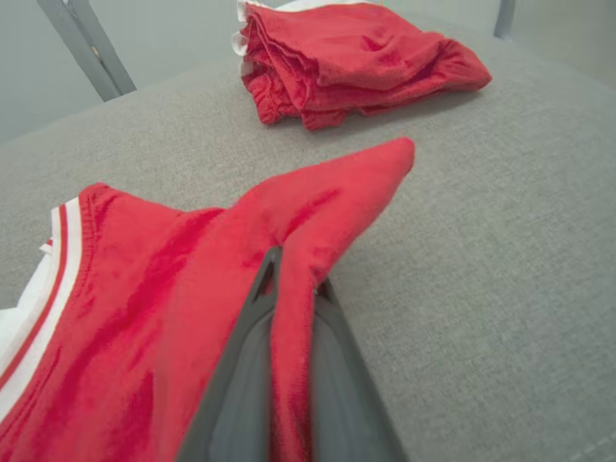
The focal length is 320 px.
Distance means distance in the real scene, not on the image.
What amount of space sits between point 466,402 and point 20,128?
2.813 feet

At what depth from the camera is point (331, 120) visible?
22.9 cm

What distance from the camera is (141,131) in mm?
277

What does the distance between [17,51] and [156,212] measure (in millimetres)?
645

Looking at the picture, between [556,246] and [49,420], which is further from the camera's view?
[556,246]

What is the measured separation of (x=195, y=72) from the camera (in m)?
0.366

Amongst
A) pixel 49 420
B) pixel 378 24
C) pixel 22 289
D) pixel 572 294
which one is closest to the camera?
pixel 49 420

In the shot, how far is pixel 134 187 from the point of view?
0.733 ft

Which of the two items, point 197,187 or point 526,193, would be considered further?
point 197,187

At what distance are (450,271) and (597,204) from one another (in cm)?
8.7

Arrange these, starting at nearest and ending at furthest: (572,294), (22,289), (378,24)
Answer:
1. (572,294)
2. (22,289)
3. (378,24)

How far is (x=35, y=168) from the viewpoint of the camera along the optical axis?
26.9 cm

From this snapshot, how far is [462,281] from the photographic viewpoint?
6.11 inches

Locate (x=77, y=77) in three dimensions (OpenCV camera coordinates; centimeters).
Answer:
(-46.1, -30.8, 58.5)

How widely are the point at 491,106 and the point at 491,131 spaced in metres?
0.029

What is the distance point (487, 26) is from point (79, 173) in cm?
104.0

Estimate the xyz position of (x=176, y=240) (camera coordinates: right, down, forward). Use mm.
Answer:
(-67, 5, 158)

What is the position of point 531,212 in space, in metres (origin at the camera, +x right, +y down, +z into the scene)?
(0.116, -0.010, 0.173)

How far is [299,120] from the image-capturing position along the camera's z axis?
0.819ft

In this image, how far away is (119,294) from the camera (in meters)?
0.143

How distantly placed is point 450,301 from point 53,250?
214mm

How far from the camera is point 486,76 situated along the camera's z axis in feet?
0.755

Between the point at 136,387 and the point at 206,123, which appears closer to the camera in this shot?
the point at 136,387
